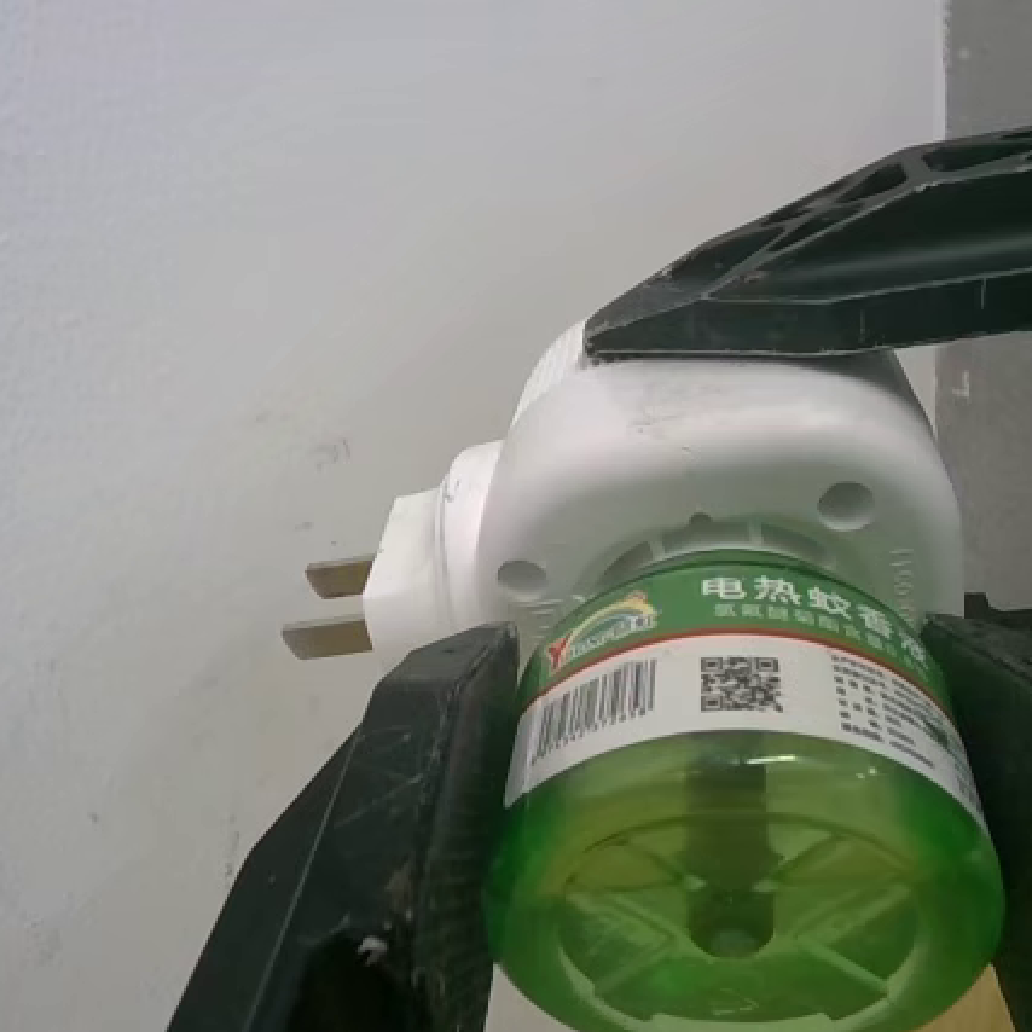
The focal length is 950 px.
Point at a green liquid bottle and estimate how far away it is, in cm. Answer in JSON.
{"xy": [748, 864], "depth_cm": 7.0}
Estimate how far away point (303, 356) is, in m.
0.295
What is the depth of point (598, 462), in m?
0.092
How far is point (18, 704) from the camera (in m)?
0.235
